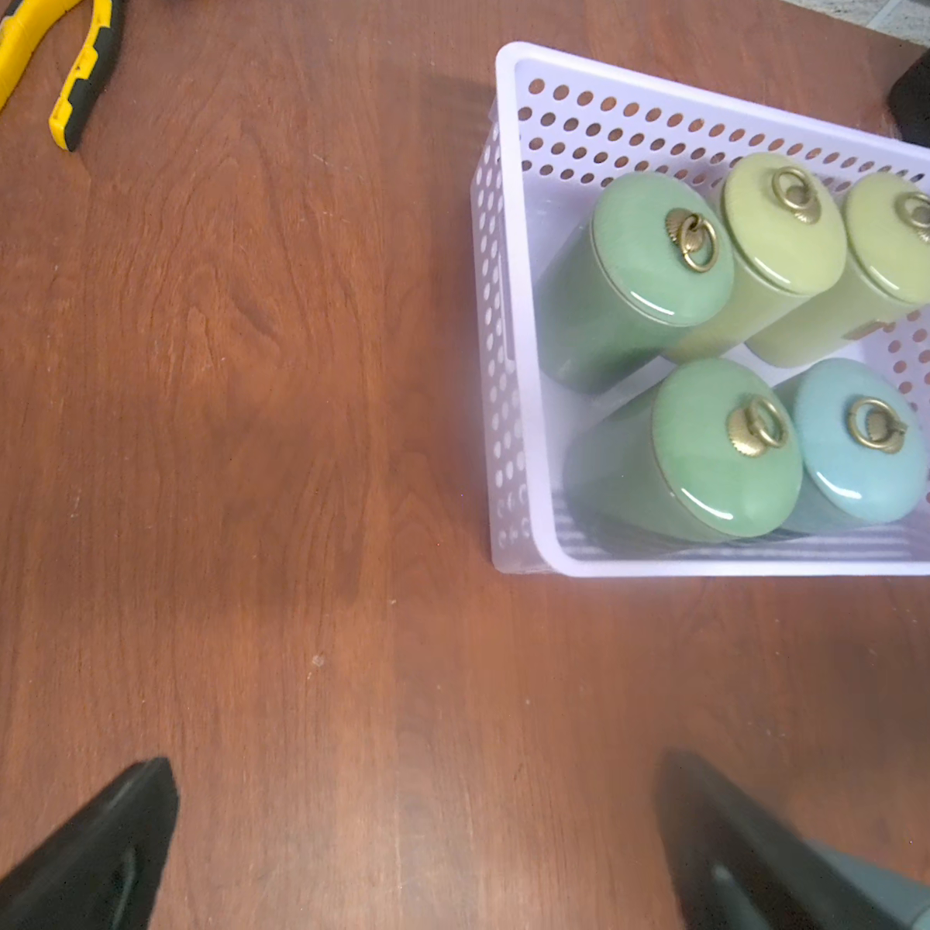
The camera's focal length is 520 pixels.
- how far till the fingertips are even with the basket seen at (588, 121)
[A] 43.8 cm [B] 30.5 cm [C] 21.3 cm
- B
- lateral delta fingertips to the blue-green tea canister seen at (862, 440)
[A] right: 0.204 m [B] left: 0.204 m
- A
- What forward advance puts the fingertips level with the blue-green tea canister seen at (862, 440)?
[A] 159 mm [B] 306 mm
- A
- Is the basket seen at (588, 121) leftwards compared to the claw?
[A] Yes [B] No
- B
